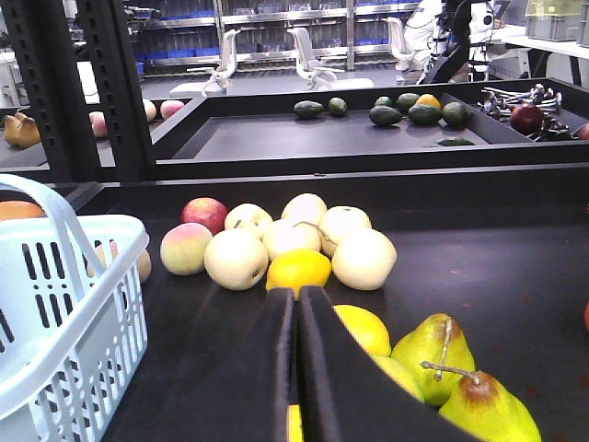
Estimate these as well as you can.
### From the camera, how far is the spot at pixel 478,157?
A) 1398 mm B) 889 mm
B

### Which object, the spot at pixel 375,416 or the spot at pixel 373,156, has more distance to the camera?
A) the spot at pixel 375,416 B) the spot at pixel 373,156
B

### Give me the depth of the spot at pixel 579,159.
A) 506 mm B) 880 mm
B

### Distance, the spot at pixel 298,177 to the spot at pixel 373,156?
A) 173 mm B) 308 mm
A

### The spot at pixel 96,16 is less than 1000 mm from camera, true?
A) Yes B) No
A

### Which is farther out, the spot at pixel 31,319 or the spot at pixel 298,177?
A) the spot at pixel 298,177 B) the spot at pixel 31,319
A

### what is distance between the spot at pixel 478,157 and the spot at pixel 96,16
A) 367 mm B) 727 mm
B

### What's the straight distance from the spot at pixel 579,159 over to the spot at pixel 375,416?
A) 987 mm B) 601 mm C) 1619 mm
A

